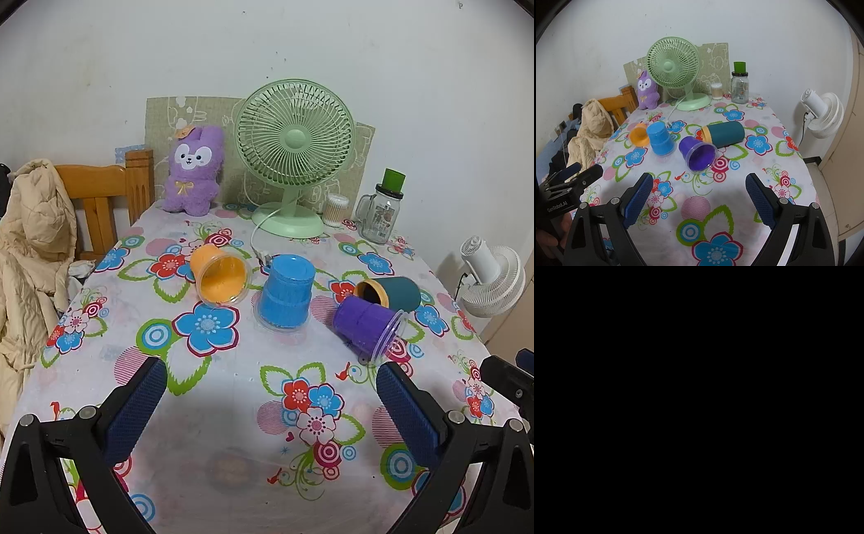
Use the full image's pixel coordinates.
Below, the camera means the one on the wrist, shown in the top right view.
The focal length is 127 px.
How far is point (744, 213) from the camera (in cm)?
19.7
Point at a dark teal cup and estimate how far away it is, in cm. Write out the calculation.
Location: (723, 134)
Endpoints: (721, 123), (725, 146)
Size in the image = √((725 − 721)² + (146 − 123)²) = 23 px
Actual size ≈ 6.2 cm
Distance = focal length × actual size / size in the image = 127 × 6.2 / 23 = 34.2 cm
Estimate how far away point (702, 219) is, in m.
0.203
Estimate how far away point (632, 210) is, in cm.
6.8
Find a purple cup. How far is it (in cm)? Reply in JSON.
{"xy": [698, 154], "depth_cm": 32.1}
